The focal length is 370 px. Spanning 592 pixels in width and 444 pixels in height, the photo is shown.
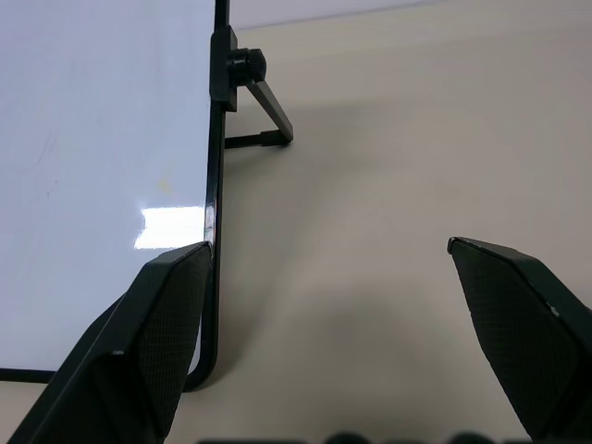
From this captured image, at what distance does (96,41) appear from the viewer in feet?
0.533

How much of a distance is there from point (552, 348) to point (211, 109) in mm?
132

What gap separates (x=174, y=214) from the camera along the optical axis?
0.144m

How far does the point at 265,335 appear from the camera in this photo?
146 millimetres

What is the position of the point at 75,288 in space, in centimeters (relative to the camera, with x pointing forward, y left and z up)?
(14.5, 8.6, -2.7)

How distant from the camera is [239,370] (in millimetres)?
140

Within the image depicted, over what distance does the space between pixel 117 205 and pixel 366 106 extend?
0.156 meters

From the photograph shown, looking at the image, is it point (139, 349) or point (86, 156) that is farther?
point (86, 156)

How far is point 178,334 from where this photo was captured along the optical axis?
7.7 cm

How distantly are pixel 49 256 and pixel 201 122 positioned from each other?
83 millimetres

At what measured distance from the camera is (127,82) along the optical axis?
0.514 feet

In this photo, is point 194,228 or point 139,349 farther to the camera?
point 194,228

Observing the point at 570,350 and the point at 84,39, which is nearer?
the point at 570,350

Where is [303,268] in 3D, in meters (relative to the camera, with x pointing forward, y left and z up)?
(0.162, -0.006, -0.021)

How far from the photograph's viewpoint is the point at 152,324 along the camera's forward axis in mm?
65

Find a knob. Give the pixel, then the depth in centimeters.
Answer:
(246, 65), 14.4 centimeters

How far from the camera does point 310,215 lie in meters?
0.185
